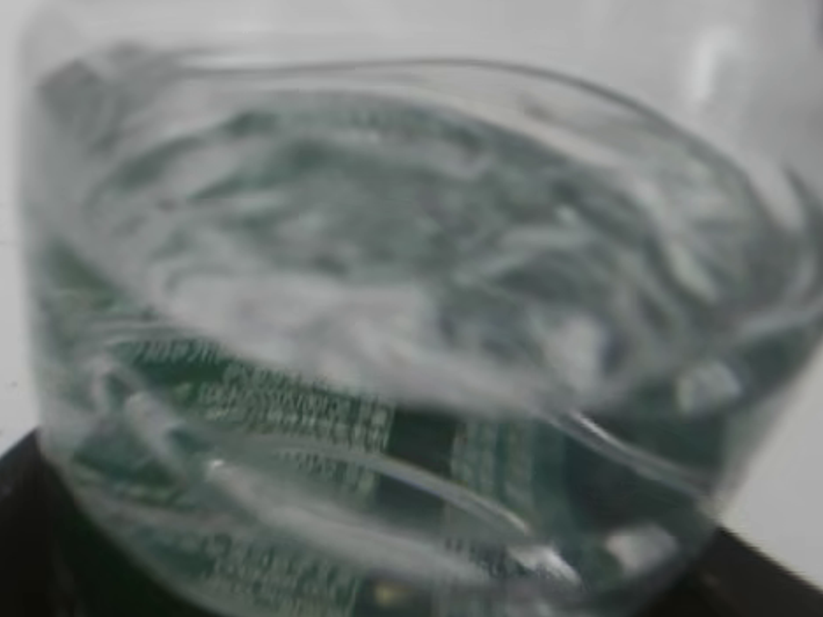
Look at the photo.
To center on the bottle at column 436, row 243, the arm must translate right.
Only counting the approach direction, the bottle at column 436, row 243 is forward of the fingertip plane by 11.2 cm.
